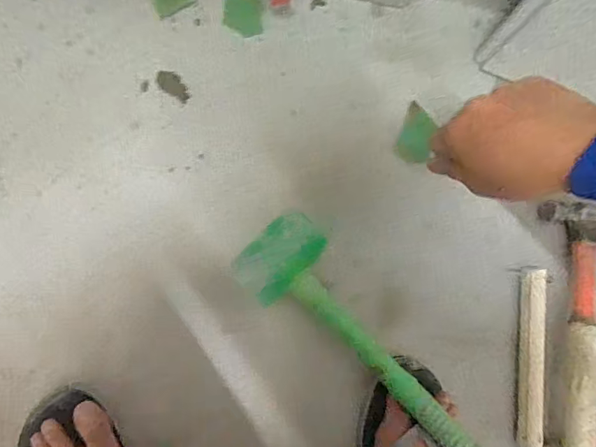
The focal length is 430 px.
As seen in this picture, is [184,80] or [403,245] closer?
[184,80]

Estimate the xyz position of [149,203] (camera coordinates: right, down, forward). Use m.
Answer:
(-0.161, -0.021, 0.451)

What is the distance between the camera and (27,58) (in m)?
0.423

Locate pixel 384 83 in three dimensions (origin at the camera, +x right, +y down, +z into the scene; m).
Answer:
(0.096, -0.161, 0.543)

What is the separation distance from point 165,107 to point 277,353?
0.294 meters

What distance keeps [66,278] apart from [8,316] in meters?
0.068

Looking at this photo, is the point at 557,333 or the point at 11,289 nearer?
the point at 11,289

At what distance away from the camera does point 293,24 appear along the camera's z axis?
508 millimetres

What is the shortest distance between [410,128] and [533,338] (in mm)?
298

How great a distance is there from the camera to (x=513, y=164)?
32.2cm

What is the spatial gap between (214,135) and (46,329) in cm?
27.2

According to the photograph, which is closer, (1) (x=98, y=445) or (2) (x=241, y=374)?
(1) (x=98, y=445)

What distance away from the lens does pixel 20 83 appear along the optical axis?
418 mm

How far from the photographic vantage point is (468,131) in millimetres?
343

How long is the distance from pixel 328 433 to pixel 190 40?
1.511 ft

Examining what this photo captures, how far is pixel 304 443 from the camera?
47.8 centimetres

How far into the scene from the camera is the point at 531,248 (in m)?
0.581

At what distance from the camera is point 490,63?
568 mm

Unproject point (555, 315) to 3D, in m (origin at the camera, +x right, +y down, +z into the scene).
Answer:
(0.313, 0.116, 0.577)

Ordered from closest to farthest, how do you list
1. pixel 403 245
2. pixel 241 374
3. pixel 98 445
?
1. pixel 98 445
2. pixel 241 374
3. pixel 403 245

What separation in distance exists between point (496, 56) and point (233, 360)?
46.3 centimetres

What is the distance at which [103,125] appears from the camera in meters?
0.441

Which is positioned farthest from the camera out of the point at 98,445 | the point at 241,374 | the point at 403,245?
the point at 403,245
